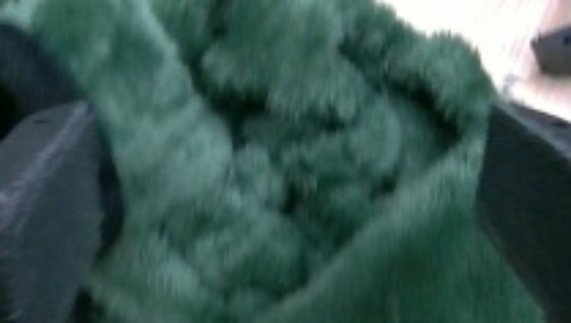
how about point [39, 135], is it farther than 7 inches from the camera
No.
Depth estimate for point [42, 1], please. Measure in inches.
4.6 inches.
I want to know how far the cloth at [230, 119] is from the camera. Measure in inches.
5.6 inches.
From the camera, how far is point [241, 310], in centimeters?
13.4 centimeters.
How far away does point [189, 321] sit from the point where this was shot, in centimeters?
13.0 centimeters.
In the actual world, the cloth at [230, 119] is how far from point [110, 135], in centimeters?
3.8 centimeters.
